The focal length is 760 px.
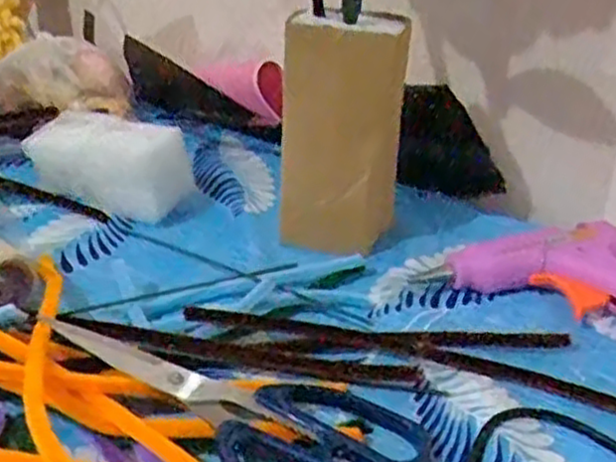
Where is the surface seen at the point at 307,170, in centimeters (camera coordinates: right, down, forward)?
(0.0, -3.5, 44.4)

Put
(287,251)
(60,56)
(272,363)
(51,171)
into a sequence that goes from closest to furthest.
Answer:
1. (272,363)
2. (287,251)
3. (51,171)
4. (60,56)

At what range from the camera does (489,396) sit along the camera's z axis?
336mm

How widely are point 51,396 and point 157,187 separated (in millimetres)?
186

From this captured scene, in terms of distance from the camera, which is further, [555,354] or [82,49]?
[82,49]

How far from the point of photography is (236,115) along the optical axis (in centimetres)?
60.8

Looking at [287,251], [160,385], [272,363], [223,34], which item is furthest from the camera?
[223,34]

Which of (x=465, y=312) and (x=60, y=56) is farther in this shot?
(x=60, y=56)

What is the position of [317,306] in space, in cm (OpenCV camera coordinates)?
(0.5, 3.8, 38.6)

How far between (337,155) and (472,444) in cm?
18.5

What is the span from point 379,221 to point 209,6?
0.313 metres

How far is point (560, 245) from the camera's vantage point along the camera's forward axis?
1.356 ft

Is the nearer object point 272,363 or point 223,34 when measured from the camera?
point 272,363

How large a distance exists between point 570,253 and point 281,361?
0.170m

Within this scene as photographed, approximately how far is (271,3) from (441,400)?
0.386 metres

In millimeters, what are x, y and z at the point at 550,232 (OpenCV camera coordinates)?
(136, 1, 423)

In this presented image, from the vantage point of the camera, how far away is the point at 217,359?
0.354 m

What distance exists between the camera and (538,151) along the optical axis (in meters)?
0.514

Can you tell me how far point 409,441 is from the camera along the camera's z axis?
1.021 feet

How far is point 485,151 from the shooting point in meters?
0.534

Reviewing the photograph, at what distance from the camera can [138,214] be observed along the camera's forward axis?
474 millimetres

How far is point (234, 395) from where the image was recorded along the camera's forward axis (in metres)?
0.317

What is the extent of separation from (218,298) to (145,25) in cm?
41.6
